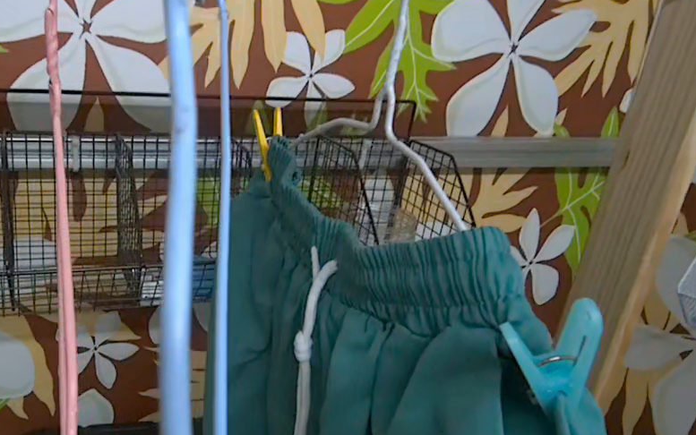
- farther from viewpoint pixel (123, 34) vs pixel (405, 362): pixel (123, 34)
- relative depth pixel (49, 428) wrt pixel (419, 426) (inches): 14.2
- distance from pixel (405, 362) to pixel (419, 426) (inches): 1.2
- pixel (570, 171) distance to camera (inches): 36.2
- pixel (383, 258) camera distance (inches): 12.1
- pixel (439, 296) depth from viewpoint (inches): 11.2
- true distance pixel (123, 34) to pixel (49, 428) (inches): 16.8
